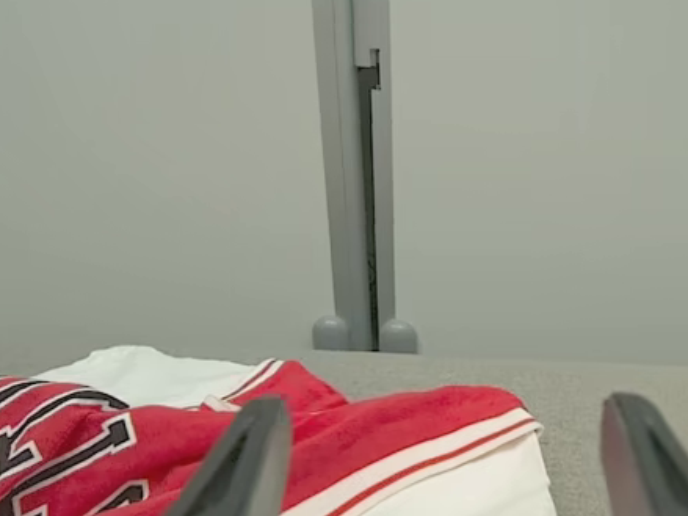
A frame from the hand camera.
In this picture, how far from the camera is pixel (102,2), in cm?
approximately 75.5 centimetres
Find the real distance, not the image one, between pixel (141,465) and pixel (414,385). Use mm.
approximately 171 millimetres
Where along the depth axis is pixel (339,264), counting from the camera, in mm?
approximately 801 millimetres
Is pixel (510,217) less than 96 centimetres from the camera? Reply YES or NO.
YES
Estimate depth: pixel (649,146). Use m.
approximately 0.695 metres
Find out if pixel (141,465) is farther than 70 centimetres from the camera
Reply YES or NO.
NO
